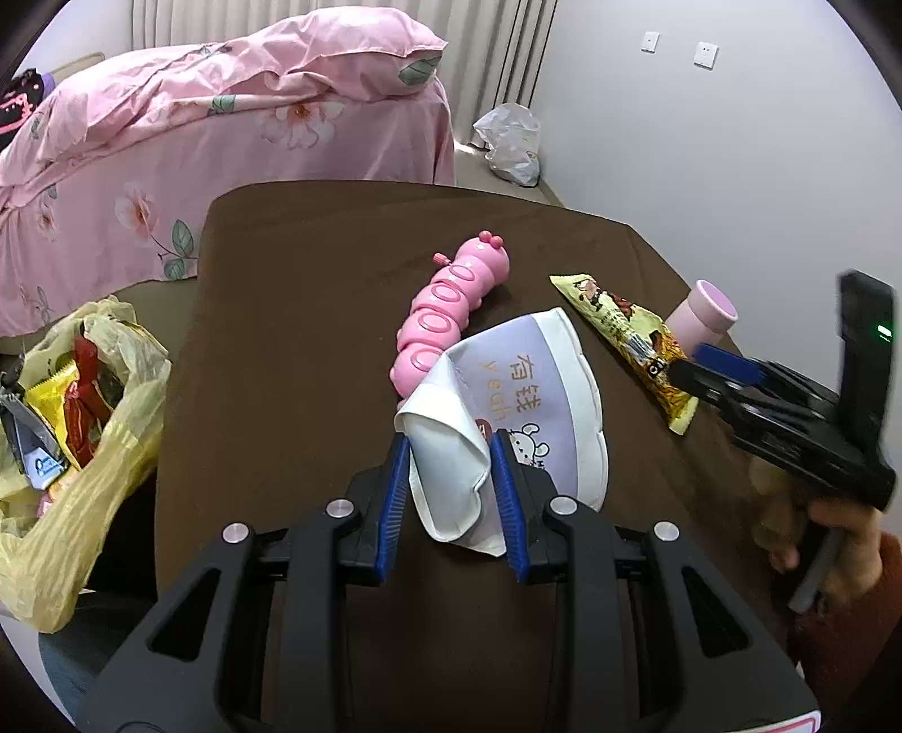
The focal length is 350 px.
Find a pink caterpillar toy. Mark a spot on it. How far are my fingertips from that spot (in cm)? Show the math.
Where the fingertips would meet: at (446, 450), depth ≈ 13.1 cm
Pink caterpillar toy: at (455, 291), depth ≈ 19.7 cm
Forward = object depth − fingertip depth = 19.7 − 13.1 = 6.6 cm
Right of the fingertips ≈ 0.5 cm
Down from the fingertips ≈ -7.4 cm
Total distance = √(forward² + right² + down²) = √(6.6² + 0.5² + (-7.4)²) = 9.9 cm
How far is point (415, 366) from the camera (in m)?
0.158
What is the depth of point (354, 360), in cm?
17.8
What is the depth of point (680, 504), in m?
0.164
